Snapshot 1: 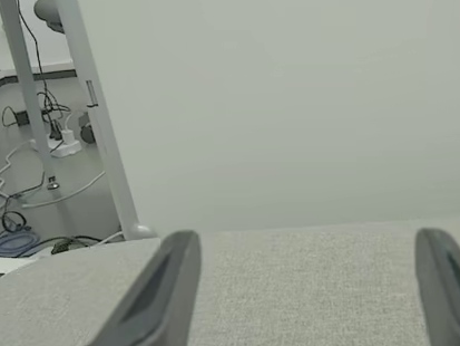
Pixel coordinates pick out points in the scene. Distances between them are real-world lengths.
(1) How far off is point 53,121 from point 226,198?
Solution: Going straight from point 226,198 to point 53,121 covers 1631 mm.
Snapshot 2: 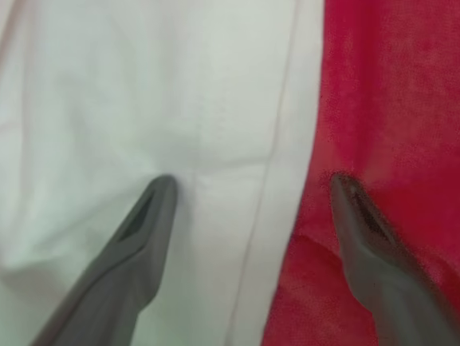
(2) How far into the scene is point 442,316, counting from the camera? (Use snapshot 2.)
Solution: Seen from the camera, point 442,316 lies at a depth of 66 mm.
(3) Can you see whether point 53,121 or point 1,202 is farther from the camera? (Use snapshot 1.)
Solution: As for point 53,121 and point 1,202, the farther away is point 53,121.
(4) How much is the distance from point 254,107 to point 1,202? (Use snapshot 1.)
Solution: Point 1,202 lies at a distance from point 254,107 of about 1206 mm.
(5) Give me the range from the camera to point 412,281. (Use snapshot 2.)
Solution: Point 412,281 sits 72 mm from the camera.
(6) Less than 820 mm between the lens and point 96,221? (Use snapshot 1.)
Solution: no
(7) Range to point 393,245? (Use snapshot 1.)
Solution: The camera depth at point 393,245 is 416 mm.
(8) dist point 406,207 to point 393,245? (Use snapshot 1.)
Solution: The Euclidean distance from point 406,207 to point 393,245 measures 297 mm.
